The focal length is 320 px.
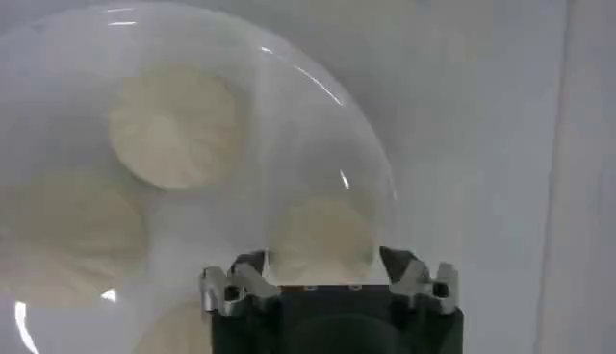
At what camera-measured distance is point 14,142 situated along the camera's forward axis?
18.4 cm

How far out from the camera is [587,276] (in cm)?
32.2

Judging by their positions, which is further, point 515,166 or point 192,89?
point 515,166

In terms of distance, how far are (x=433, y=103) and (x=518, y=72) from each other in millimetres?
113

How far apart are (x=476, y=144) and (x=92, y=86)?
31.6cm

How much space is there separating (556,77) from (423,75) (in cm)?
17.2

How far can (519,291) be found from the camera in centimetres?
31.9

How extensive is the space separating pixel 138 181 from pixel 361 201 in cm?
16.1

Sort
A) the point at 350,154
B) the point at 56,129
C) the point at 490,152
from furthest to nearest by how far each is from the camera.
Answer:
1. the point at 490,152
2. the point at 350,154
3. the point at 56,129

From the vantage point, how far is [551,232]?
0.329 meters

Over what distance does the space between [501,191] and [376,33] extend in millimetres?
197

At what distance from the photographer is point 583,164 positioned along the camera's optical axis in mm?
327

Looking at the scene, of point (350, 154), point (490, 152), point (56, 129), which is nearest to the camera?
point (56, 129)

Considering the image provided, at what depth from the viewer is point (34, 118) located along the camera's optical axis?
0.187 meters

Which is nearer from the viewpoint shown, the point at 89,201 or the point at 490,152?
the point at 89,201

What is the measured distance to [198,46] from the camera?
0.213 metres

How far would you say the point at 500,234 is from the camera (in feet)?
1.019

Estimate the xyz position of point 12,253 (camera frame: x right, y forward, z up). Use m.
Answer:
(-0.176, 0.183, -0.042)

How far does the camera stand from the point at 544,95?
1.071ft

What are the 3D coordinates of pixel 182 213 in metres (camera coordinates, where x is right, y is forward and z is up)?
(-0.088, 0.215, -0.022)

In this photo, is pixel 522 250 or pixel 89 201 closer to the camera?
pixel 89 201

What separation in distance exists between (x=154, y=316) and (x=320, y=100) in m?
0.193

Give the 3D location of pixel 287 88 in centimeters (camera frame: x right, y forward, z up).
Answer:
(-1.7, 23.4, 6.9)
